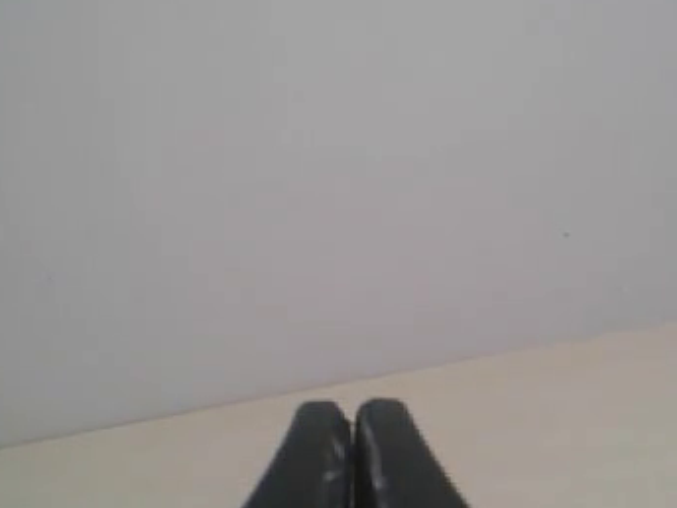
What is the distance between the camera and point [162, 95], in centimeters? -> About 66.7 cm.
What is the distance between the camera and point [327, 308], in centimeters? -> About 71.6 cm.
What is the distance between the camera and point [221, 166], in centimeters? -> About 68.2 cm.
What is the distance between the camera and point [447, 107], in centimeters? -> About 66.6 cm.
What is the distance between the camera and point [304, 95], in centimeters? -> About 66.4 cm.
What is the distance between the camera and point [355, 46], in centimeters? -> About 65.3 cm.
